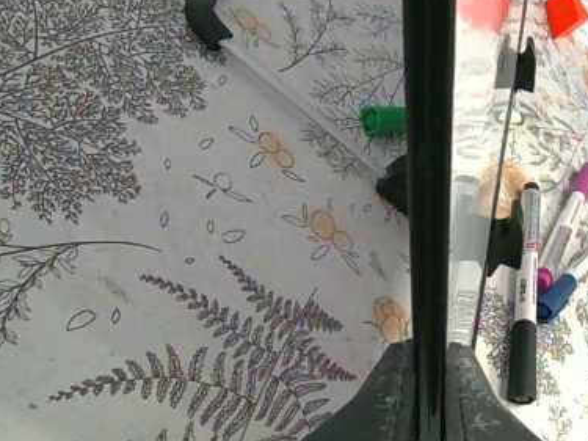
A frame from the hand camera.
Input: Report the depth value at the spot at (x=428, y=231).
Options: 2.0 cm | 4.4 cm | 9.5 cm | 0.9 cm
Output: 9.5 cm
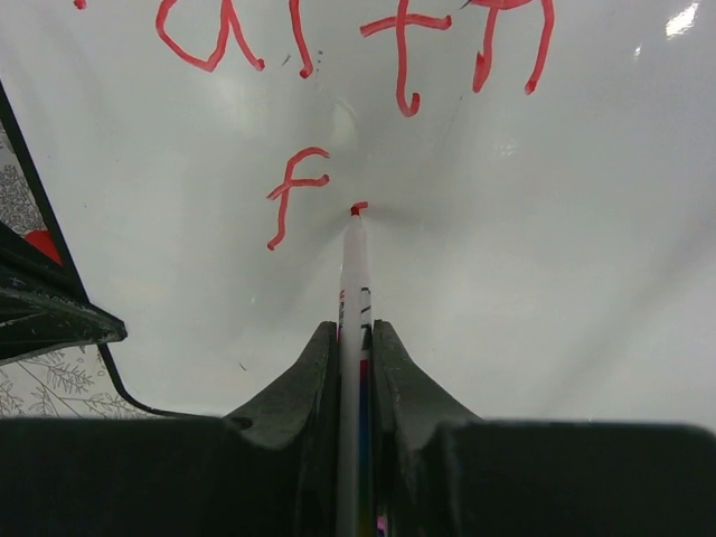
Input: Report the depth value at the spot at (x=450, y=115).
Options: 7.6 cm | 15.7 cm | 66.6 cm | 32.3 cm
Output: 15.7 cm
